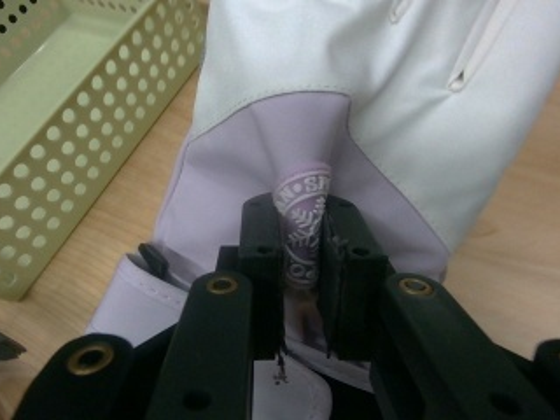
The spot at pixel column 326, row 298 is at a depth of 3.3 inches.
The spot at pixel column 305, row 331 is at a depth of 3.8 inches.
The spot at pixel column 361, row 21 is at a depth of 3.4 inches.
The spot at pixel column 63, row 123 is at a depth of 9.1 inches.
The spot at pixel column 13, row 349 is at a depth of 6.9 inches.
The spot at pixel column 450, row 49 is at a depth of 3.8 inches.
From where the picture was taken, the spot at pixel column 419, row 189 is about 4.2 inches away.
